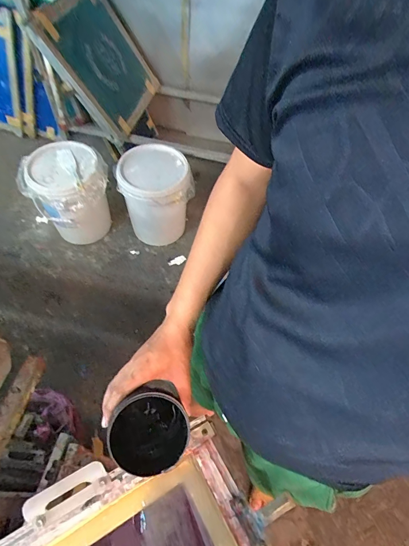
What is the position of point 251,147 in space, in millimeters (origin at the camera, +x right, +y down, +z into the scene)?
(50, -132, 365)

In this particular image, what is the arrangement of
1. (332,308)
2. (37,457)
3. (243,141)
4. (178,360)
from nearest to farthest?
1. (332,308)
2. (243,141)
3. (178,360)
4. (37,457)

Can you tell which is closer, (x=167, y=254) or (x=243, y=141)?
(x=243, y=141)

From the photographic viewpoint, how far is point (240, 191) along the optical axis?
442 mm

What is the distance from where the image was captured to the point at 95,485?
533 millimetres

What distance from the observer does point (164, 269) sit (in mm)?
1617

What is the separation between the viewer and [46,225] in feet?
5.172

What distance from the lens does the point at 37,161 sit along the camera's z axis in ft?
4.347

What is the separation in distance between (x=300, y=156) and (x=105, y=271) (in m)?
1.425

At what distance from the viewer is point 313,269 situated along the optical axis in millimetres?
251

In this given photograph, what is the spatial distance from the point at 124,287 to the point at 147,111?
0.882 metres

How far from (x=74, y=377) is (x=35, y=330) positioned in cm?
29.3

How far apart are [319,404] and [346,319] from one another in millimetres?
87

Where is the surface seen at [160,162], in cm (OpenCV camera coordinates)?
(-18.0, -45.3, 141.5)

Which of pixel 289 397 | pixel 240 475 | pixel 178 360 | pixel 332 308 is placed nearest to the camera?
pixel 332 308

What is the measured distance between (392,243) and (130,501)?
564 mm

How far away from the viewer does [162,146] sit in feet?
4.923

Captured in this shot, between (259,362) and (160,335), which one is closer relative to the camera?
(259,362)

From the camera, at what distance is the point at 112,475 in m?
0.549

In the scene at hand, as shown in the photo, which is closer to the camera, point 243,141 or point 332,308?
point 332,308

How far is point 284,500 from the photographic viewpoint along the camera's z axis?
54.8cm

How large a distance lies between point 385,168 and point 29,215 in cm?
176.2

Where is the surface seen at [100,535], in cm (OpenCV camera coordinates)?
(-15.9, 40.0, 52.5)
